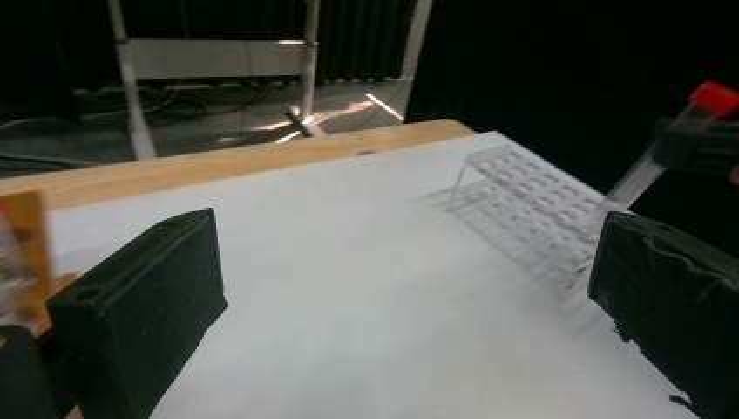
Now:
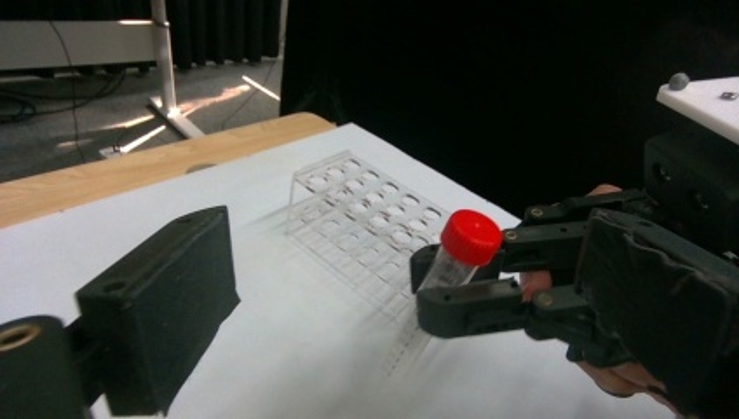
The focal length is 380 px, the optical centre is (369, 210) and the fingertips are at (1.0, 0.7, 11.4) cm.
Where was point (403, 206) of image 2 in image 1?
[564, 194]
